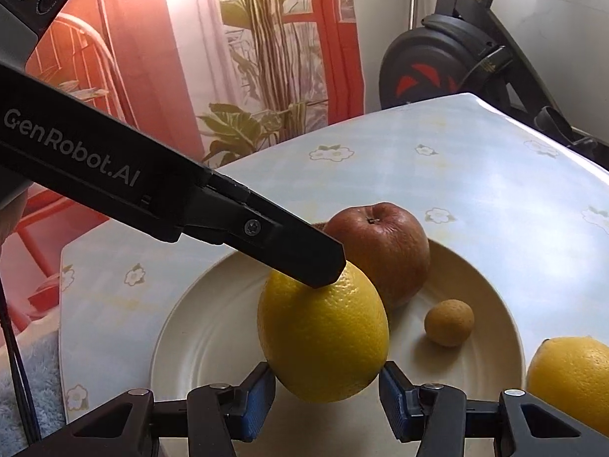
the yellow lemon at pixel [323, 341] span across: 1.8 inches
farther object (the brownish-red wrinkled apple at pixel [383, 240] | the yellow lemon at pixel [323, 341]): The brownish-red wrinkled apple
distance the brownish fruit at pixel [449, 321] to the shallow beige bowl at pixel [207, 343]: 5.6 inches
